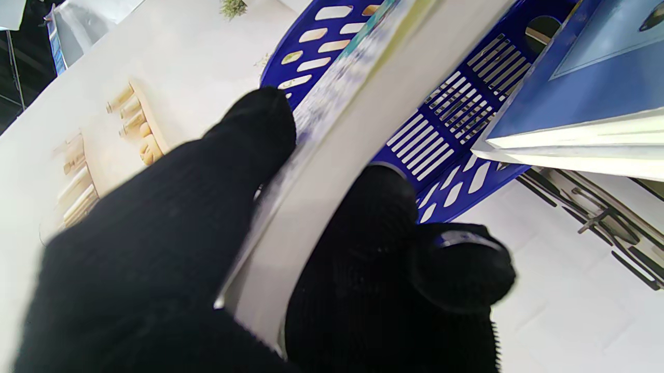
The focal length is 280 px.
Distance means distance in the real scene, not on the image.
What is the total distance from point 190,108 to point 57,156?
43.3 centimetres

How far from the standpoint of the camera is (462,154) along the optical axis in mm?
281

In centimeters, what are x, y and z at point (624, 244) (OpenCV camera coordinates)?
(34.2, 5.5, 31.2)

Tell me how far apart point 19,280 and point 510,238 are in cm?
98.0

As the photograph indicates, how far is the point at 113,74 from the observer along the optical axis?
789 millimetres

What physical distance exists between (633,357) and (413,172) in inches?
11.56

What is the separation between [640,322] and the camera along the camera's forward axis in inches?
11.33

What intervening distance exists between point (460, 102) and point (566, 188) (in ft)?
0.64

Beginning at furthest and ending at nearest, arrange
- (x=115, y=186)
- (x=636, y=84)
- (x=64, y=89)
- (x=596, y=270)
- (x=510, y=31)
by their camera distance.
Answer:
1. (x=64, y=89)
2. (x=115, y=186)
3. (x=596, y=270)
4. (x=510, y=31)
5. (x=636, y=84)

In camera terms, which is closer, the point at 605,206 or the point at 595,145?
the point at 595,145

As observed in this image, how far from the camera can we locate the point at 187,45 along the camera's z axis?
28.65 inches

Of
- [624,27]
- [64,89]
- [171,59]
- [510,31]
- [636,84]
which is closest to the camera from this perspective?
[636,84]

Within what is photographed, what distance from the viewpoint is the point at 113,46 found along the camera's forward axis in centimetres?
82.4

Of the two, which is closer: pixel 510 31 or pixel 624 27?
pixel 624 27

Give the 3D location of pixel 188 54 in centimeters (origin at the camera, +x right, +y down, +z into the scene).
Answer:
(-33.5, -35.8, 71.4)

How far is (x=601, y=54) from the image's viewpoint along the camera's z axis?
0.12 meters

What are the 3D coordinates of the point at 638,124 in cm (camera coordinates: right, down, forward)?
(10.6, -2.4, 9.2)

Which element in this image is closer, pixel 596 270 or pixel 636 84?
pixel 636 84

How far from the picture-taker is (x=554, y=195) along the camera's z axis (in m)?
0.35

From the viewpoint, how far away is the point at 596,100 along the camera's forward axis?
4.35 inches

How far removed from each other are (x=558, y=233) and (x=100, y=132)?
957 mm

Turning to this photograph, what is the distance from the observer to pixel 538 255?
0.33 meters

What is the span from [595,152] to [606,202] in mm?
308
